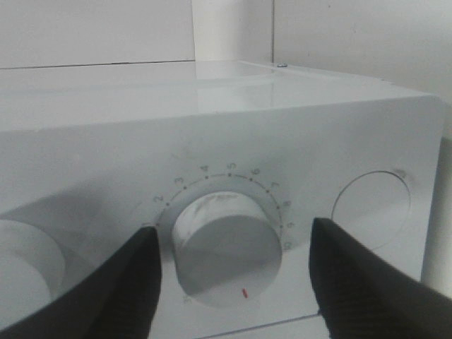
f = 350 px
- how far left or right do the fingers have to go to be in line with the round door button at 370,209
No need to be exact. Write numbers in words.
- six centimetres right
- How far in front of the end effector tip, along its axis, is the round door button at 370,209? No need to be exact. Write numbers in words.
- two centimetres
